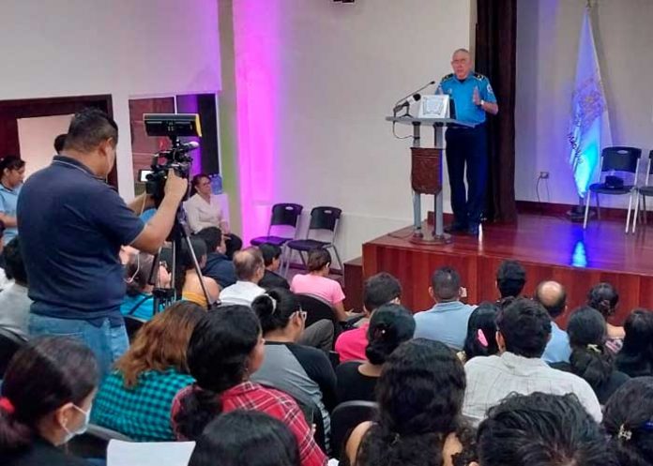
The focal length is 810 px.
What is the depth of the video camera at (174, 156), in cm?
327.3
